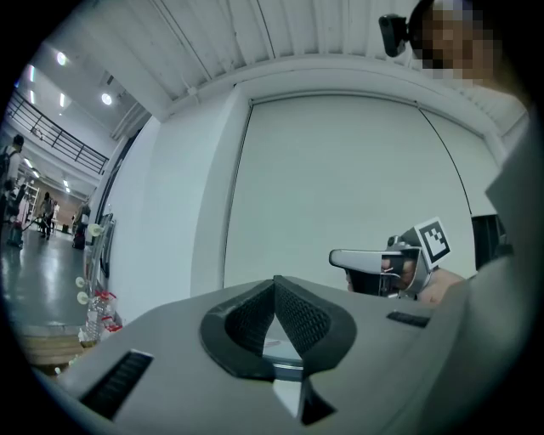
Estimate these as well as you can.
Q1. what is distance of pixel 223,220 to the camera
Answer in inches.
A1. approximately 26 in

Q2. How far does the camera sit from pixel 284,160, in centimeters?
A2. approximately 71 cm

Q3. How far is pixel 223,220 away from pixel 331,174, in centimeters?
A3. approximately 62 cm

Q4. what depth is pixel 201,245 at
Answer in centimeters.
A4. approximately 51 cm

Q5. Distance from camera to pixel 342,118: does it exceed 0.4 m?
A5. yes

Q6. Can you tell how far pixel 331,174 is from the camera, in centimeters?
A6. approximately 62 cm

